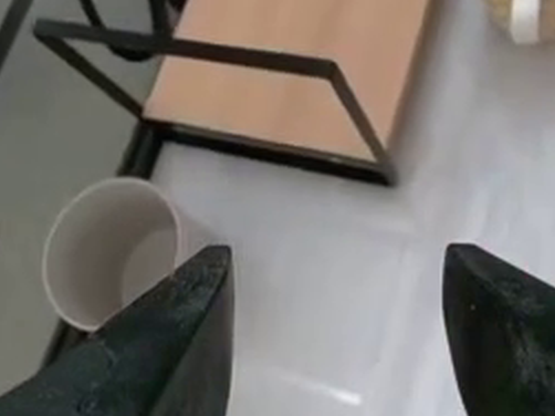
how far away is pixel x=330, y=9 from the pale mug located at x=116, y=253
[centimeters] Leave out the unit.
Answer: 24.4
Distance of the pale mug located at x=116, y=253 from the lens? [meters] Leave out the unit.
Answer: 0.547
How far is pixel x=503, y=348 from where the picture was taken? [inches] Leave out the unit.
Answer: 3.5
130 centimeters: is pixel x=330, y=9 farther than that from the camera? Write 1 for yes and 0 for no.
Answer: 0
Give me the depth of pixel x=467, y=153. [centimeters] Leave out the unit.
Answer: 51.1
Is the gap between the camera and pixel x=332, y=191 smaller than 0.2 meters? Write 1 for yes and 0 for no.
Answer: 0
